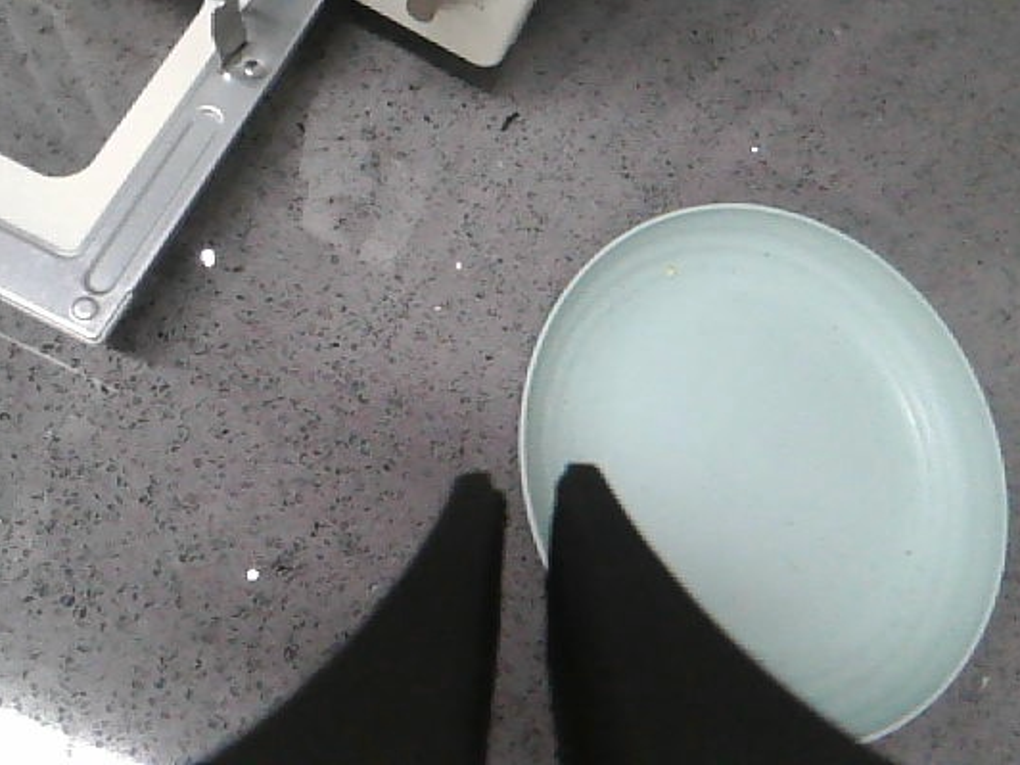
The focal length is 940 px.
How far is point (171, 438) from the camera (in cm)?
31.4
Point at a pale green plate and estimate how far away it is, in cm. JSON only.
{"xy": [773, 401], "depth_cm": 38.2}
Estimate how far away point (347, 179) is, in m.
0.363
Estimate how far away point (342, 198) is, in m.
0.360
